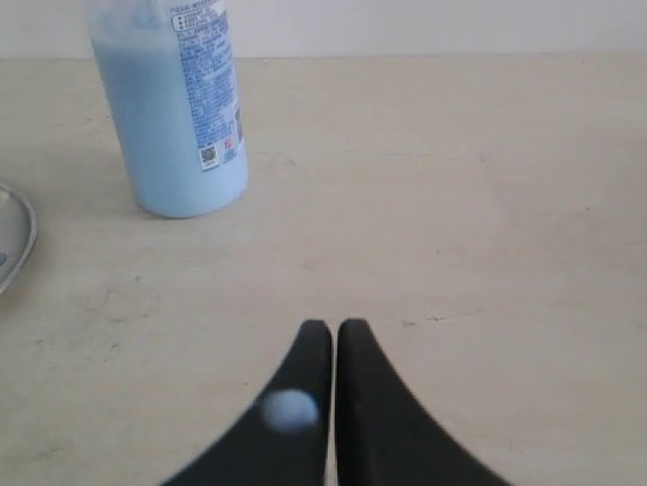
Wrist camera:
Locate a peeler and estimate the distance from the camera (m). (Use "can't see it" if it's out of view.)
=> can't see it
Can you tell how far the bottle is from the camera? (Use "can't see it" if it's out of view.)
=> Roughly 0.364 metres
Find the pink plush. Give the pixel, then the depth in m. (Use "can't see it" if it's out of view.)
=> can't see it
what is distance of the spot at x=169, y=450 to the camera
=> Roughly 0.291 metres
